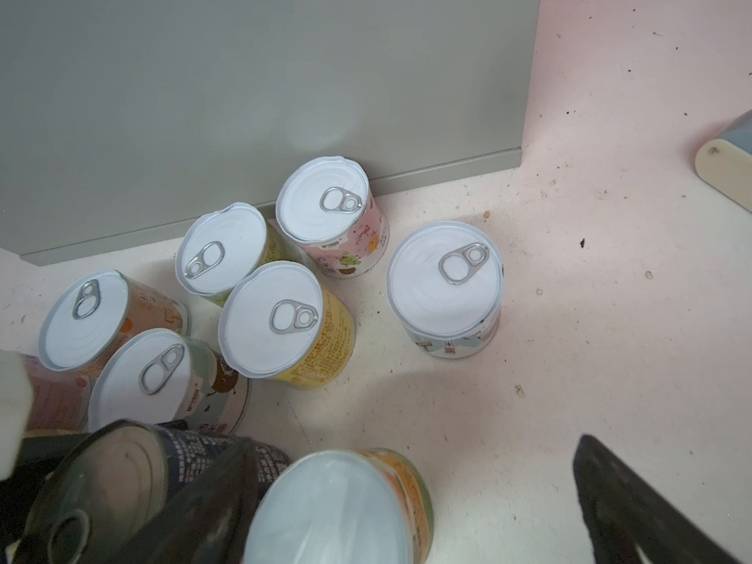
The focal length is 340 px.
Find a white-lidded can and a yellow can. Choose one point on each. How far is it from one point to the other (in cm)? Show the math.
White-lidded can: pixel (444, 272), depth ≈ 21.0 cm
Yellow can: pixel (285, 330), depth ≈ 21.6 cm
Difference across the image ≈ 10.7 cm
Depth difference = 21.6 − 21.0 = 0.6 cm
Straight-line distance = √(difference across the image² + depth difference²) = √(10.7² + 0.6²) = 10.7 cm
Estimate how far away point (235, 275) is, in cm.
24.2
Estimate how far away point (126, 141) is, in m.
0.25
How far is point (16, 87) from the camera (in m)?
0.21
